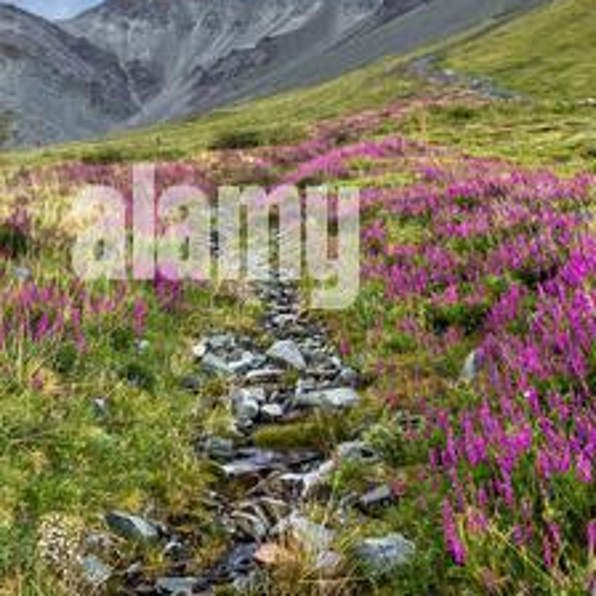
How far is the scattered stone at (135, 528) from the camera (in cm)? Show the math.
Endpoints: (104, 519), (160, 533)
Actual span ≈ 38.6 cm
Span in pixels = √((160 − 104)² + (533 − 519)²) = 58 px
Focal length ≈ 870 px
Depth = focal length × actual span ÷ span in pixels = 870 × 38.6 ÷ 58 = 579.0 cm
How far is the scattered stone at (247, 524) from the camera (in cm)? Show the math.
Endpoints: (232, 524), (269, 524)
Actual span ≈ 25.8 cm
Span in pixels = 269 − 232 = 37 px
Depth = focal length × actual span ÷ span in pixels = 870 × 25.8 ÷ 37 = 606.6 cm
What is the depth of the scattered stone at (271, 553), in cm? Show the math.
Endpoints: (253, 555), (295, 555)
Actual span ≈ 25.2 cm
Span in pixels = 295 − 253 = 42 px
Depth = focal length × actual span ÷ span in pixels = 870 × 25.2 ÷ 42 = 522.0 cm
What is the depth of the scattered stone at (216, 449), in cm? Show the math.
Endpoints: (200, 448), (236, 446)
Actual span ≈ 30.4 cm
Span in pixels = √((236 − 200)² + (448 − 446)²) = 36 px
Depth = focal length × actual span ÷ span in pixels = 870 × 30.4 ÷ 36 = 734.7 cm
